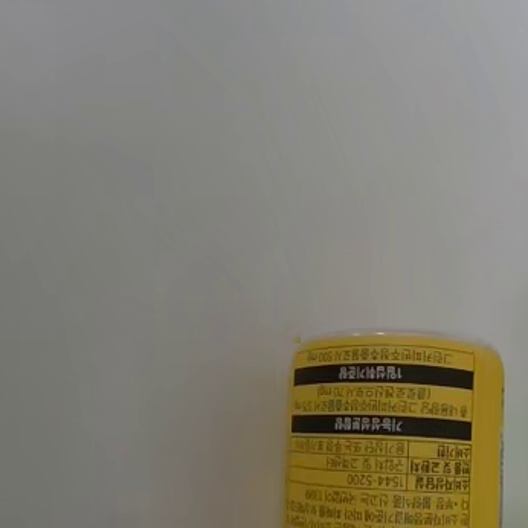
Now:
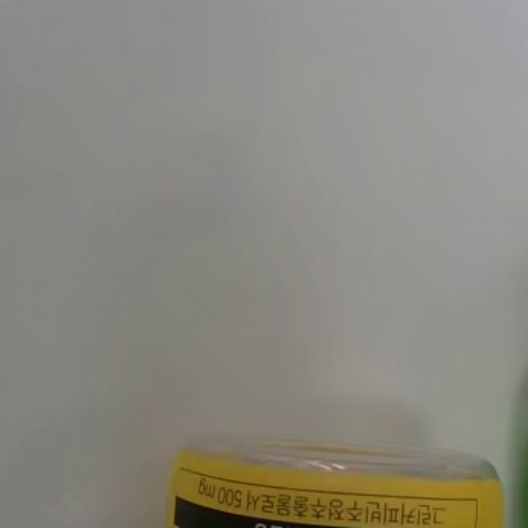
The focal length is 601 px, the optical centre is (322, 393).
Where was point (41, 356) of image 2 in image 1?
[250, 327]
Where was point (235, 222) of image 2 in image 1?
[366, 247]
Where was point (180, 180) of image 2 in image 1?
[332, 221]
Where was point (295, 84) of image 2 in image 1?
[402, 160]
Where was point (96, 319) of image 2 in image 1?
[282, 306]
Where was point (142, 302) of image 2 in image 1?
[309, 297]
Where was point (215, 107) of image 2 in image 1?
[354, 175]
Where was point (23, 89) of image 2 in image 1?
[243, 164]
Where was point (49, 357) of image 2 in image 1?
[254, 328]
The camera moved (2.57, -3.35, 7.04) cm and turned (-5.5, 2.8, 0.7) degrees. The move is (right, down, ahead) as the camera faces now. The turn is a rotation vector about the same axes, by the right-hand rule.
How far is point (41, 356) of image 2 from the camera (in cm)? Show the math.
Match in image 1: (250, 327)
Lens distortion: small
Corrected for the turn = (250, 327) rotated by (5.5, -2.8, -0.7) degrees = (217, 268)
Shift in x = 217 − 41 = 176 px
Pixels from centre = 217 − 322 = -105 px
Depth = (focal length × move right − pixels from centre × move ahead) ÷ shift = (601 × 2.57 − (-105) × 7.04) ÷ 176 = (1544.57 − (-739.2)) ÷ 176 = 2283.77 ÷ 176 = 13.0 cm
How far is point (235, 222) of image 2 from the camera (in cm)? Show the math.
Match in image 1: (366, 247)
Lens distortion: small
Corrected for the turn = (366, 247) rotated by (5.5, -2.8, -0.7) degrees = (335, 184)
Shift in x = 335 − 235 = 100 px
Pixels from centre = 335 − 322 = 13 px
Depth = (focal length × move right − pixels from centre × move ahead) ÷ shift = (601 × 2.57 − 13 × 7.04) ÷ 100 = (1544.57 − 91.52) ÷ 100 = 1453.05 ÷ 100 = 14.5 cm
